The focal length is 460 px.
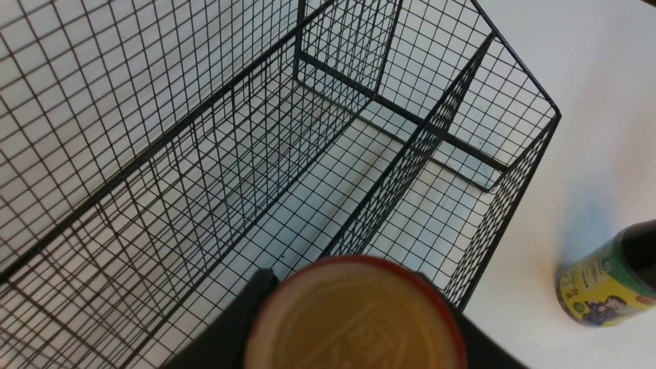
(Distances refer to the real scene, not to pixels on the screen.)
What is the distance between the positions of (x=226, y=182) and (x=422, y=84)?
0.839 ft

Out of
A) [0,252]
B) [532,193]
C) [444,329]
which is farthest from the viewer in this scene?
[532,193]

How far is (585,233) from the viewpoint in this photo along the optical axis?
1.455 ft

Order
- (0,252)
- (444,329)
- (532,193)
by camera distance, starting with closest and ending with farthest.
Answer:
(444,329)
(0,252)
(532,193)

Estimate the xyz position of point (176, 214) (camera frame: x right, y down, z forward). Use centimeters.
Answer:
(-13.0, 2.1, 39.2)

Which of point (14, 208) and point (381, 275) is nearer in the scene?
point (381, 275)

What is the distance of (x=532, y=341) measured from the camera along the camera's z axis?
37.7cm

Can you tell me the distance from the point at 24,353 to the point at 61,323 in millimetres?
29

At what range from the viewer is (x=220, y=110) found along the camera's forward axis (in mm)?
457

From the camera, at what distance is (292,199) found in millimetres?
415

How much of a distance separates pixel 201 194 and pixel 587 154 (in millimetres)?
404

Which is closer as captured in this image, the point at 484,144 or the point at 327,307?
the point at 327,307

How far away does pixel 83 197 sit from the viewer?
38.5 centimetres

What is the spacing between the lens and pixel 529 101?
21.10 inches

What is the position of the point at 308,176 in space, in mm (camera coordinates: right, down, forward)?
(-20, -13, 433)

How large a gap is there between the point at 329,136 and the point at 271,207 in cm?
10.5

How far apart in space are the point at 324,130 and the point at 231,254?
6.49 inches

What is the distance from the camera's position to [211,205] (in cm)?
40.0

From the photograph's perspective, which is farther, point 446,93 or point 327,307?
point 446,93

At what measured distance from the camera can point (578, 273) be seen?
15.01 inches

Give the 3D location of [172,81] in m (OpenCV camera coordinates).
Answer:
(-0.156, -0.108, 0.461)

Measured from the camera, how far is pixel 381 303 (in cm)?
8.4

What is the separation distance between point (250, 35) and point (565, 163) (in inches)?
14.39
